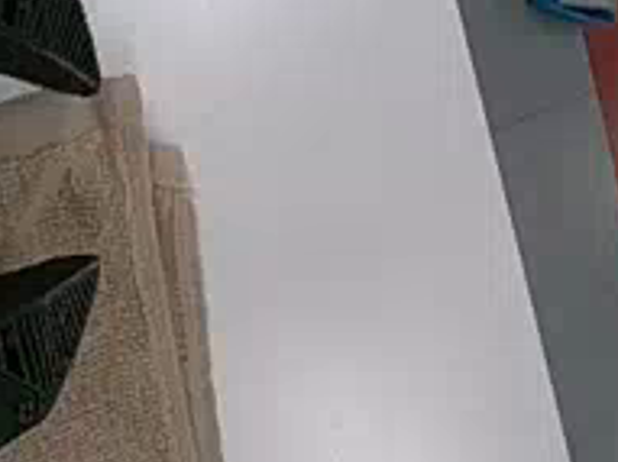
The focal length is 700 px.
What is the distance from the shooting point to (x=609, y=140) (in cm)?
198.7

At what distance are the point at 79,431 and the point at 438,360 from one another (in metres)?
0.162

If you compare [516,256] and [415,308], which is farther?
[516,256]

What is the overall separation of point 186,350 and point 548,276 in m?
1.674

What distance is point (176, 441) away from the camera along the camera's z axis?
9.22 inches

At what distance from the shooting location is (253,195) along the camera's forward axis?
0.262 meters

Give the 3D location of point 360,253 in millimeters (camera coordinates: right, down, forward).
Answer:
(22, 9, 293)

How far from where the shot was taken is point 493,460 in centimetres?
34.0

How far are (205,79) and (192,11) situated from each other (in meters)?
0.025

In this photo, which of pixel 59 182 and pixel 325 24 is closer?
pixel 59 182

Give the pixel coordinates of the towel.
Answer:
(37,441)

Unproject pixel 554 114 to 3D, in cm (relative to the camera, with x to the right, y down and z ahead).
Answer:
(65.4, -31.0, 181.5)

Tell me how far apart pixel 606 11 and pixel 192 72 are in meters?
1.819

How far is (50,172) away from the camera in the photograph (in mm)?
207

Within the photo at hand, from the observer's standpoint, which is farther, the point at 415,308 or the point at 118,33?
the point at 415,308

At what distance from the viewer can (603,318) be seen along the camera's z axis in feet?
6.309

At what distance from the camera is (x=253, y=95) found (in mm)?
262

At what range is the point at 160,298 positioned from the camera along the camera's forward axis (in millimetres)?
230
